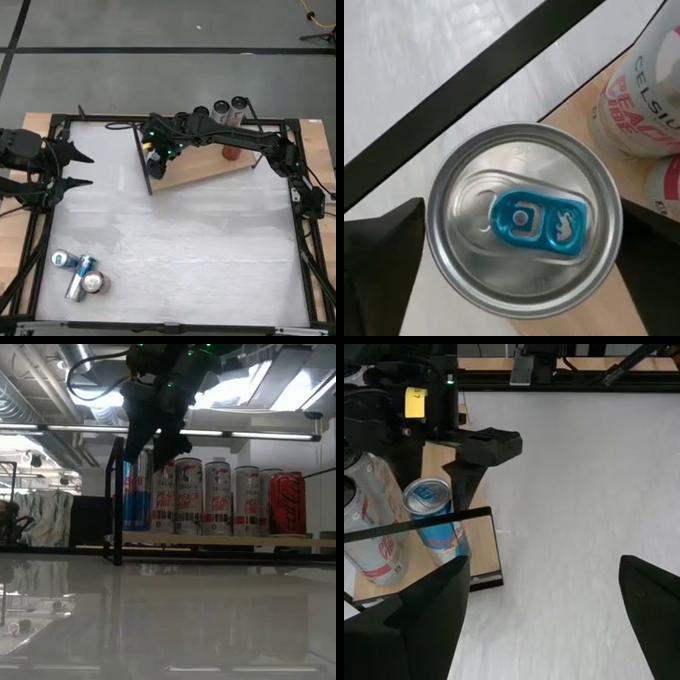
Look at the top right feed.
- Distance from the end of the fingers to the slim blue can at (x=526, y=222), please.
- 22 millimeters
